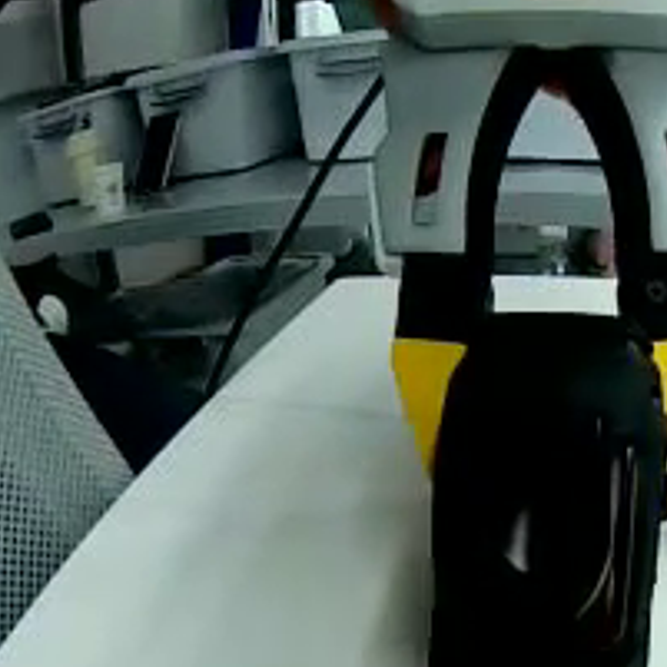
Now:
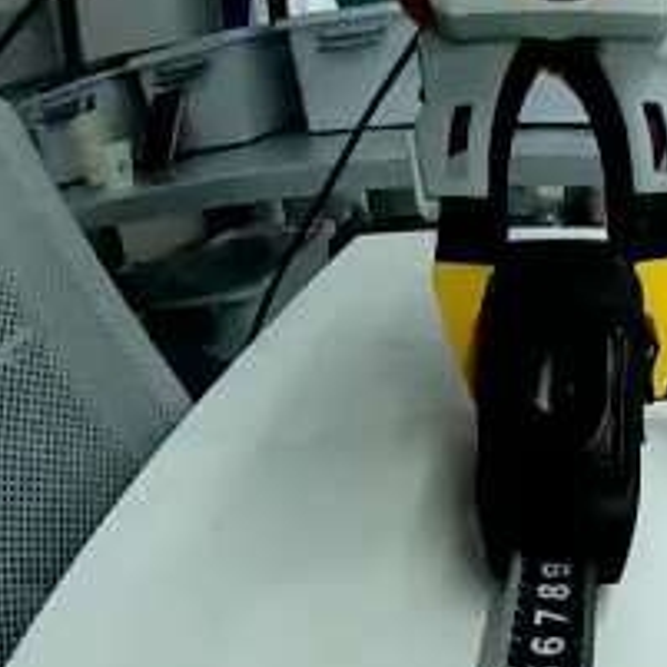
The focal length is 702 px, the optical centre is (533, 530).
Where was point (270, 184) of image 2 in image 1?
[268, 213]
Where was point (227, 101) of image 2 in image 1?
[224, 124]
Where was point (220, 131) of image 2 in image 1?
[217, 155]
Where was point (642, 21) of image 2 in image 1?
[664, 25]
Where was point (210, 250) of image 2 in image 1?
[206, 278]
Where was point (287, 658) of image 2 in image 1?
out of view
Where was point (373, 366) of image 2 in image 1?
[339, 441]
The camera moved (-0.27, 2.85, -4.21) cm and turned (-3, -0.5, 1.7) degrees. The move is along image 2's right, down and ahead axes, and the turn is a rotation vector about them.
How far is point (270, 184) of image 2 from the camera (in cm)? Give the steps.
In image 1: (268, 213)
Lens distortion: too large to triangulate
Estimated depth ≈ 89.7 cm
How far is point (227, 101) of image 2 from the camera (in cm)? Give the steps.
In image 1: (224, 124)
Lens distortion: too large to triangulate
Estimated depth ≈ 103.3 cm
